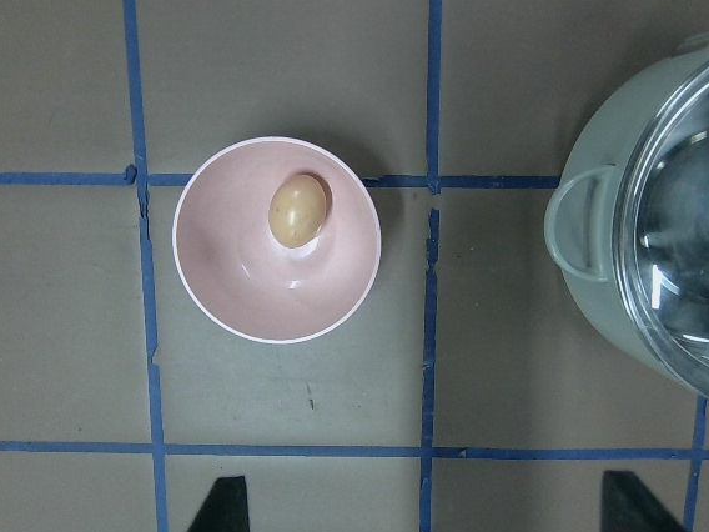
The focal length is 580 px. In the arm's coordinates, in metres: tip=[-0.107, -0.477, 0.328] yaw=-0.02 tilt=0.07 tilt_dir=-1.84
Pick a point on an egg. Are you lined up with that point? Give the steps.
Egg: at (296, 209)
Going straight down, the gripper lands at: (397, 281)
Error right in the picture ~ -0.077 m
Error up in the picture ~ 0.063 m
Picture right, in the arm's axes = (cos(yaw), sin(yaw)) = (cos(-0.02), sin(-0.02)) = (1.000, -0.020)
Picture up, in the arm's axes = (-sin(yaw), cos(yaw)) = (0.020, 1.000)
Move = error right * picture right + error up * picture up = -0.077 * (1.000, -0.020) + 0.063 * (0.020, 1.000) = (-0.076, 0.065) m
Goal = tip + move = (-0.107, -0.477) + (-0.076, 0.065) = (-0.183, -0.412) m
Length of the move = sqrt((-0.076)**2 + 0.065**2) = 0.100 m
Lined up (within 0.02 m)? 0.100 >= 0.02, so no
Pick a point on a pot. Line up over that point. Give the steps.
Pot: at (591, 229)
Going straight down, the gripper lands at: (397, 281)
Error right in the picture ~ 0.118 m
Error up in the picture ~ 0.053 m
Picture right, in the arm's axes = (cos(yaw), sin(yaw)) = (cos(-0.02), sin(-0.02)) = (1.000, -0.020)
Picture up, in the arm's axes = (-sin(yaw), cos(yaw)) = (0.020, 1.000)
Move = error right * picture right + error up * picture up = 0.118 * (1.000, -0.020) + 0.053 * (0.020, 1.000) = (0.119, 0.051) m
Goal = tip + move = (-0.107, -0.477) + (0.119, 0.051) = (0.012, -0.426) m
Length of the move = sqrt(0.119**2 + 0.051**2) = 0.129 m
Lined up before moving (within 0.02 m)? 0.129 >= 0.02, so no
